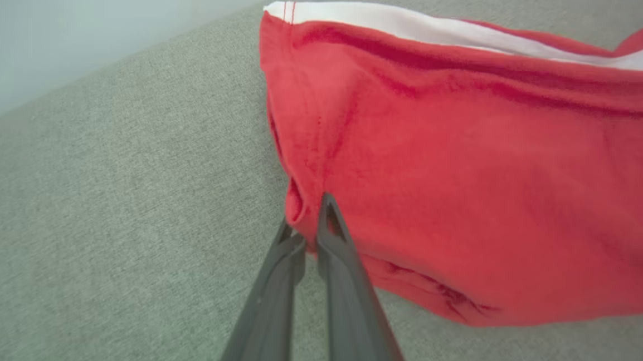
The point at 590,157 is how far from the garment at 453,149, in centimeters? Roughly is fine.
Approx. 7 cm.
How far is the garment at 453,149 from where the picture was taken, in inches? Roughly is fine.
Approx. 6 in.
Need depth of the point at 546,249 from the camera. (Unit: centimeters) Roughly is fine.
Approx. 13 cm.
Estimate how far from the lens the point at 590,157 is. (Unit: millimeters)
Approx. 149 mm.
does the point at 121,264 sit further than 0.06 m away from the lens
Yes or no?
Yes.
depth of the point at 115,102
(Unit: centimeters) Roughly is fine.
Approx. 19 cm.
